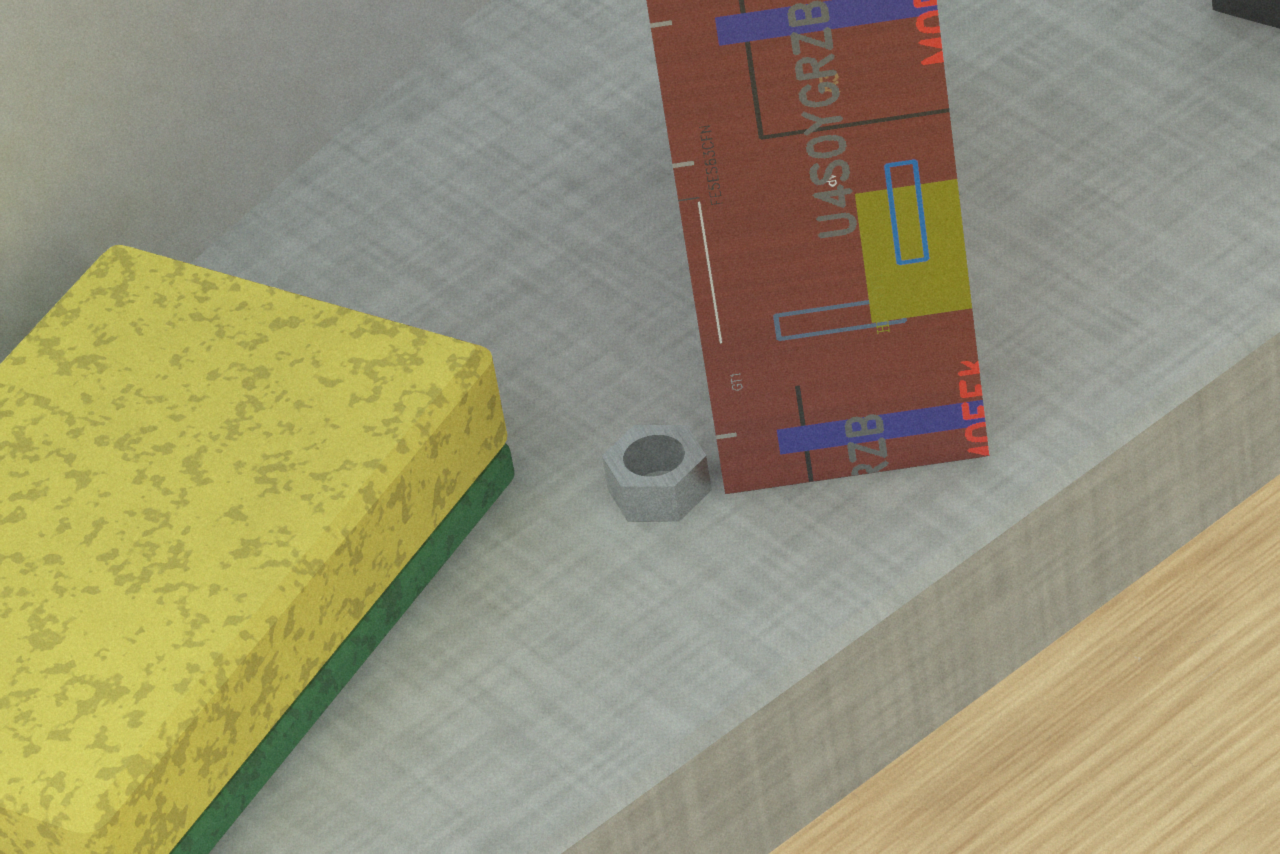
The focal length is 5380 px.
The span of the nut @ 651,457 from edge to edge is 1.4 centimeters.
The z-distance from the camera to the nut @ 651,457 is 75.5 centimeters.
